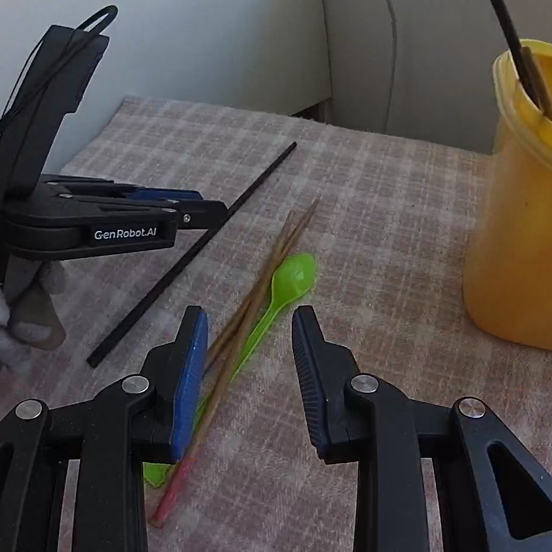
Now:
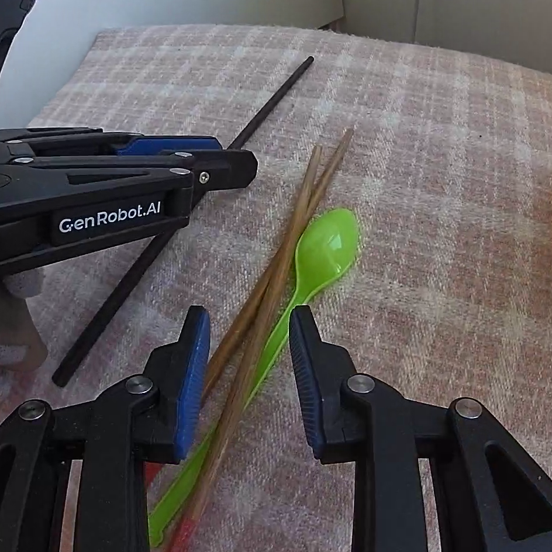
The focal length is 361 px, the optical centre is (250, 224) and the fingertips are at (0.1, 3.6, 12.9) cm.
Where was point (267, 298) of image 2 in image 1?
[251, 308]
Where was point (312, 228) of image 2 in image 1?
[284, 265]
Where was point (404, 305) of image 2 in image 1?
[343, 317]
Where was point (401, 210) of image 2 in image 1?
[347, 256]
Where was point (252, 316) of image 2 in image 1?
[240, 320]
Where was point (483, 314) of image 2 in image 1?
[400, 324]
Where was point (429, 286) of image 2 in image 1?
[362, 305]
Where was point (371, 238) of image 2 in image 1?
[324, 273]
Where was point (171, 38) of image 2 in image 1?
[187, 114]
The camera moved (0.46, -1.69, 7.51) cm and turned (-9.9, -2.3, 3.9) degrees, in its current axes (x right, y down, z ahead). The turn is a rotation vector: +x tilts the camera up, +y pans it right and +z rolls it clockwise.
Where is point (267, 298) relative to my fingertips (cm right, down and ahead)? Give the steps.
Match in image 1: (251, 308)
Lens distortion: small
With the camera's turn undone = (251, 308) rotated by (9.9, 2.3, -3.9) degrees = (269, 244)
Parallax in y = 244 - 298 = -54 px
Pixels from centre = 244 - 224 = 20 px
Depth = (focal length × move down - pixels from centre × move ahead) / parallax = (361 × (-1.69) - 20 × 7.51) / (-54) = (-610.09 - 150.2) / (-54) = -760.29 / (-54) = 14.1 cm
Right of the camera = (x - centre x) × depth / focal length = (267 - 250) × 14.1 / 361 = 0.7 cm
Down from the camera = (y - centre y) × depth / focal length = (298 - 224) × 14.1 / 361 = 2.9 cm
Offset = (right, down, depth) - fingertips = (0.7, 2.9, 14.1) - (0.1, 3.6, 12.9) = (0.6, -0.7, 1.2) cm
Between the fingers? maybe
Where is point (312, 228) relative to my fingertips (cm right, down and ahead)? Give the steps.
Match in image 1: (284, 265)
Lens distortion: small
With the camera's turn undone = (284, 265) rotated by (9.9, 2.3, -3.9) degrees = (299, 200)
Parallax in y = 200 - 228 = -28 px
Pixels from centre = 200 - 224 = -24 px
Depth = (focal length × move down - pixels from centre × move ahead) / parallax = (361 × (-1.69) - (-24) × 7.51) / (-28) = (-610.09 - (-180.24)) / (-28) = -429.85 / (-28) = 15.4 cm
Right of the camera = (x - centre x) × depth / focal length = (312 - 250) × 15.4 / 361 = 2.6 cm
Down from the camera = (y - centre y) × depth / focal length = (228 - 224) × 15.4 / 361 = 0.2 cm
Offset = (right, down, depth) - fingertips = (2.6, 0.2, 15.4) - (0.1, 3.6, 12.9) = (2.5, -3.4, 2.5) cm
Between the fingers? no
